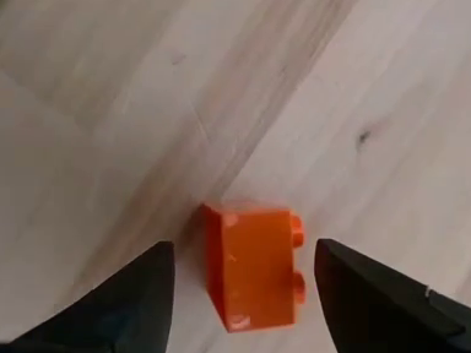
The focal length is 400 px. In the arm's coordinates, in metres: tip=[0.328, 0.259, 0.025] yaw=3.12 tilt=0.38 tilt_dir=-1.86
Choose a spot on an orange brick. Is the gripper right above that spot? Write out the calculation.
Orange brick: at (254, 269)
Spot straight below the gripper: (243, 258)
Gap right in the picture: about 0.002 m
Gap up in the picture: about -0.003 m
Picture right, in the arm's axes = (cos(yaw), sin(yaw)) = (cos(3.12), sin(3.12)) = (-1.000, 0.022)
Picture up, in the arm's axes = (-sin(yaw), cos(yaw)) = (-0.022, -1.000)
Move = gap right * picture right + gap up * picture up = 0.002 * (-1.000, 0.022) + (-0.003) * (-0.022, -1.000) = (-0.002, 0.003) m
Target = tip + move = (0.328, 0.259) + (-0.002, 0.003) = (0.326, 0.262) m
Length of the move = sqrt((-0.002)^2 + 0.003^2) = 0.004 m
Lined up (within 0.02 m)? 0.004 < 0.02, so yes
